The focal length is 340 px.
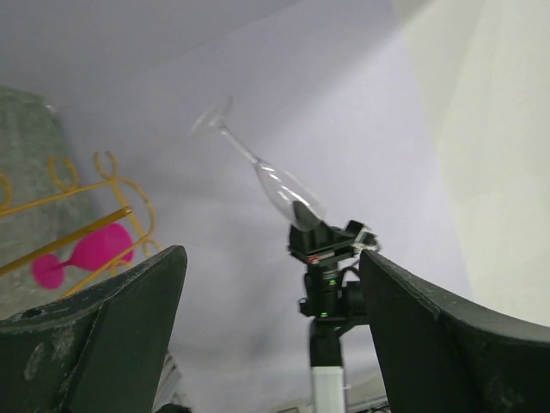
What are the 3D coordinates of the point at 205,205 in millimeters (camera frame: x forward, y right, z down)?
(875, -177, -10)

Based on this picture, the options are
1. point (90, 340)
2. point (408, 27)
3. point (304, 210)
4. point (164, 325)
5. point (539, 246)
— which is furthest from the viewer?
point (539, 246)

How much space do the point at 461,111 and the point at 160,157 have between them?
2.593 feet

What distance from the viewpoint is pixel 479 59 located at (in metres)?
0.844

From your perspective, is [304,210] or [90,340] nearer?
[90,340]

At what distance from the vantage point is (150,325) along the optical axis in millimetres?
110

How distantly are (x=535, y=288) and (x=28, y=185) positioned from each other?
50.82 inches

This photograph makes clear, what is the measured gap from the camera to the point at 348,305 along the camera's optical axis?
56.7cm

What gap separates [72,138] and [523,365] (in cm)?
103.1

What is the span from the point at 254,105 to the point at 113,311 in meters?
0.805

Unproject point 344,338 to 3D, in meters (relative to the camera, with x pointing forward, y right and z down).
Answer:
(0.932, 0.195, 0.360)

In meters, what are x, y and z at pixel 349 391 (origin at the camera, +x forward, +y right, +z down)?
(0.945, 0.213, 0.517)

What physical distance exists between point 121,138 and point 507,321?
940 millimetres

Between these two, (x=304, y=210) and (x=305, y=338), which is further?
(x=305, y=338)

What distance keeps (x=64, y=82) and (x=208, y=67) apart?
33.3 cm

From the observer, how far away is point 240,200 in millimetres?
868

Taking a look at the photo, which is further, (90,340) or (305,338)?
(305,338)

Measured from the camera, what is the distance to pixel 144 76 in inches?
33.42

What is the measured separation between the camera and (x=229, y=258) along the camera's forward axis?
88.7 centimetres

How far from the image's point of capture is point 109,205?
2.939 feet

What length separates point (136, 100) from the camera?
85.7 centimetres

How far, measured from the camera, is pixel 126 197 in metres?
0.891

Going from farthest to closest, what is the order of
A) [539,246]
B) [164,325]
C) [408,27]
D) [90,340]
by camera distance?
[539,246]
[408,27]
[164,325]
[90,340]
